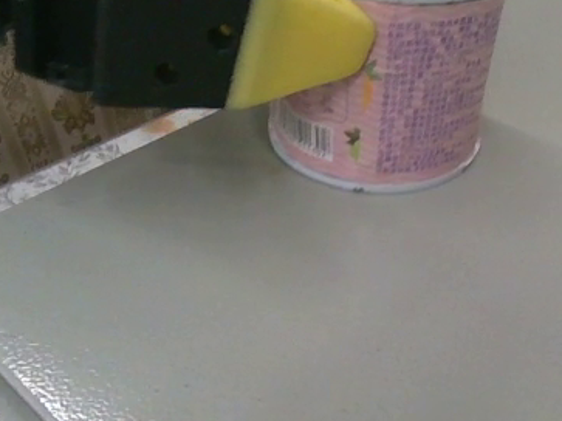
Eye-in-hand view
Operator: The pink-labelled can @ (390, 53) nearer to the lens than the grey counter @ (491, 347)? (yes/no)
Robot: No
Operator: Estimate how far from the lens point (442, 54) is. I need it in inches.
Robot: 6.4
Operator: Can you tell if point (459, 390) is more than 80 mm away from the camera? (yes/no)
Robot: Yes
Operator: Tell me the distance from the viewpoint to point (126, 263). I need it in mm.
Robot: 169
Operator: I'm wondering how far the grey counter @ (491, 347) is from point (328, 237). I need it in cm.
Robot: 5.6
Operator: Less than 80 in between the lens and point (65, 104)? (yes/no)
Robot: Yes
